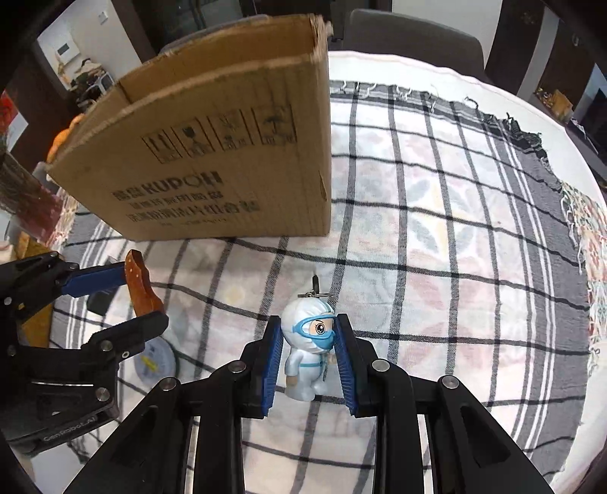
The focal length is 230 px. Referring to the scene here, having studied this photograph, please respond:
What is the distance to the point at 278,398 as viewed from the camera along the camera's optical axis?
161mm

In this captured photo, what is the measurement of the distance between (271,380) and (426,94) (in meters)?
0.432

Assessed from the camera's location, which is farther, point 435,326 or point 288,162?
point 435,326

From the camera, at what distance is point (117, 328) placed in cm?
8.8

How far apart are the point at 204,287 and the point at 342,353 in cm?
15.4

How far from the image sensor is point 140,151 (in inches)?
3.77

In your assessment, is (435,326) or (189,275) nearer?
(435,326)

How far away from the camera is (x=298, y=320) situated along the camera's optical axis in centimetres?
10.3

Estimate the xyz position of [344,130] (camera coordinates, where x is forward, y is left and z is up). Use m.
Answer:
(0.250, -0.046, 0.159)

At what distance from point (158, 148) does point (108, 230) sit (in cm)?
25.2

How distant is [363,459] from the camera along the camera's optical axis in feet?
0.441

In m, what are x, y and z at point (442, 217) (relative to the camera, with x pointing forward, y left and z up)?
(0.199, -0.133, 0.043)

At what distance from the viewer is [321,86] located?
7.6 centimetres

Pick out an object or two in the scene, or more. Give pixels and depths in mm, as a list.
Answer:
- white suit (308, 350): 101 mm
- pale ground (436, 228): 196 mm

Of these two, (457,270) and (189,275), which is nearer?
(457,270)

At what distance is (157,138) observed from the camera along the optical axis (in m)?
0.090

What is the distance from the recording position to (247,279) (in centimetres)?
19.7

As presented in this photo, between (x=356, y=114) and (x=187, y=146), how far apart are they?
24.7cm
